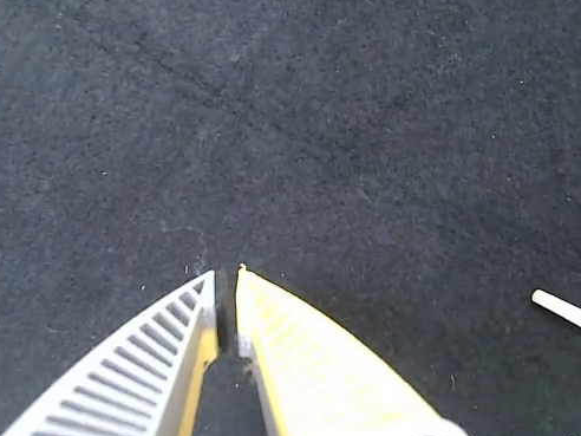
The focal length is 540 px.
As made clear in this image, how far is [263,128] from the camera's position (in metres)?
0.187

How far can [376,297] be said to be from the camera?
18.1 centimetres

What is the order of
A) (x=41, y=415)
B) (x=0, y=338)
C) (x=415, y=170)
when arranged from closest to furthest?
(x=41, y=415), (x=0, y=338), (x=415, y=170)

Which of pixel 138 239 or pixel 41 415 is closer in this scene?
pixel 41 415

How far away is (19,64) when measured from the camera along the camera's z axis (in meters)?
0.176

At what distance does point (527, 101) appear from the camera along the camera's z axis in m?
0.208

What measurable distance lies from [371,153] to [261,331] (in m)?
0.099

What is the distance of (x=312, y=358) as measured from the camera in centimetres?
10.2

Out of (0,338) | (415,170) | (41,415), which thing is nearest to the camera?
(41,415)

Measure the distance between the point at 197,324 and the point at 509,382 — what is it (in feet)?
0.386

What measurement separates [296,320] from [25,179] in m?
0.107

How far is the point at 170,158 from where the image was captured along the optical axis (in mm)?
179

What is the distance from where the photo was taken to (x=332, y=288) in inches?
7.04

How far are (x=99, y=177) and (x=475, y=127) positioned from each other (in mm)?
135

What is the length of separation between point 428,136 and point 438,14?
0.051 meters

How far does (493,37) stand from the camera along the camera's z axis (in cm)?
21.1

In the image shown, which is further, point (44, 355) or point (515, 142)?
point (515, 142)

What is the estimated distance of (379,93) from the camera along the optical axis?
0.198m

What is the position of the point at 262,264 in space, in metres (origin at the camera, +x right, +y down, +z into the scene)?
(-0.009, 0.015, 0.176)

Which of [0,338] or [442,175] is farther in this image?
[442,175]

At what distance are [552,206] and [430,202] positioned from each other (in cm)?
4.5

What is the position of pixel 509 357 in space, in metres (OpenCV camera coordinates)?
(0.072, 0.046, 0.184)

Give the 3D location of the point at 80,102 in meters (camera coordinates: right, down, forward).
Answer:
(-0.071, -0.039, 0.177)
